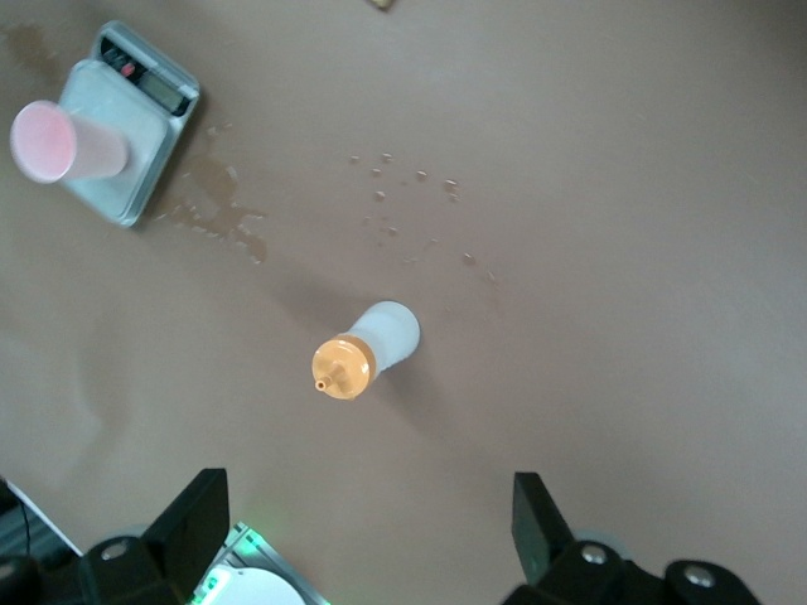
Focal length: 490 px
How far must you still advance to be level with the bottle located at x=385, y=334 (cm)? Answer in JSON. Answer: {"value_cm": 31.4}
